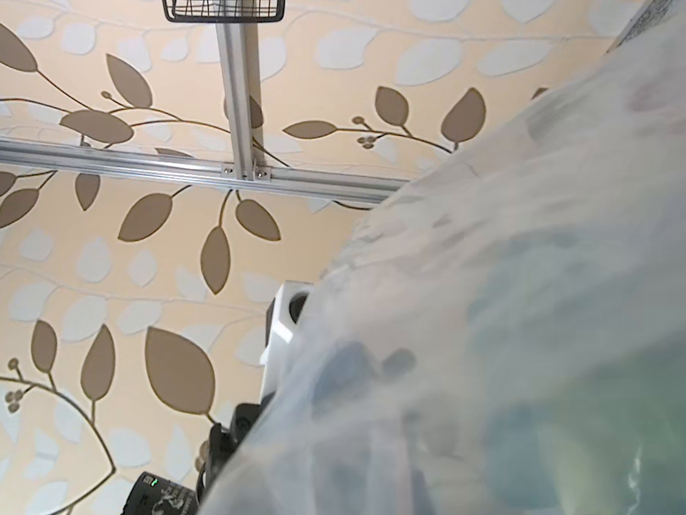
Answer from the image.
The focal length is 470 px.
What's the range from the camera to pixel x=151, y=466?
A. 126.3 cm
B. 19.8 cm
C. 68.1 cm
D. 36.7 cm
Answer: C
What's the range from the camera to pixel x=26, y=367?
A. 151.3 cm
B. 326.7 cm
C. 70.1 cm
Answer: C
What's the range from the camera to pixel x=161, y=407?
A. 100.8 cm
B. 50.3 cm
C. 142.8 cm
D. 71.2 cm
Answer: D
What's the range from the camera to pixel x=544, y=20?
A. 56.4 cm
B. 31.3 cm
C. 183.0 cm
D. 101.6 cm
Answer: A
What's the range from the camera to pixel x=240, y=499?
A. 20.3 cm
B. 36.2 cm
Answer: A
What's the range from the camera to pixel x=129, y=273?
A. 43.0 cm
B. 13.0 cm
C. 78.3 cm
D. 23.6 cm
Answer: C
